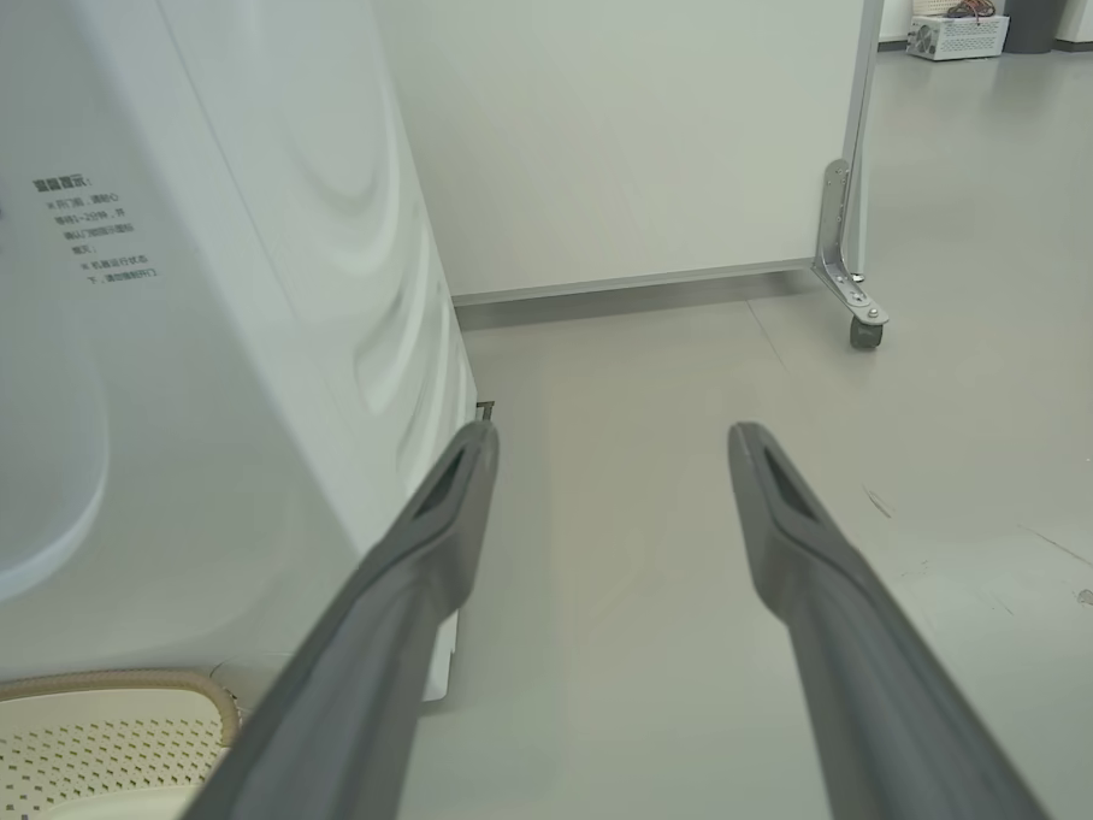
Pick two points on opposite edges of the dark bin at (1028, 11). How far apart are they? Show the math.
Physical size ≈ 28.8 cm
Opposite edges: (1003, 9), (1063, 15)
Size in pixels = sqrt((1063 - 1003)^2 + (15 - 9)^2) = 60 px
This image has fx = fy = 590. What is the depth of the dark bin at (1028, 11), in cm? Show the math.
Distance = focal length * physical size / size in pixels = 590 * 28.8 / 60 = 283.2 cm
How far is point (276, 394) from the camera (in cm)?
28.7
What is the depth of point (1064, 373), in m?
0.788
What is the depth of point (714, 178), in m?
0.848
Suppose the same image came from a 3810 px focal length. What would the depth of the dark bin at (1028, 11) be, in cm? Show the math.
Distance = focal length * physical size / size in pixels = 3810 * 28.8 / 60 = 1828.8 cm
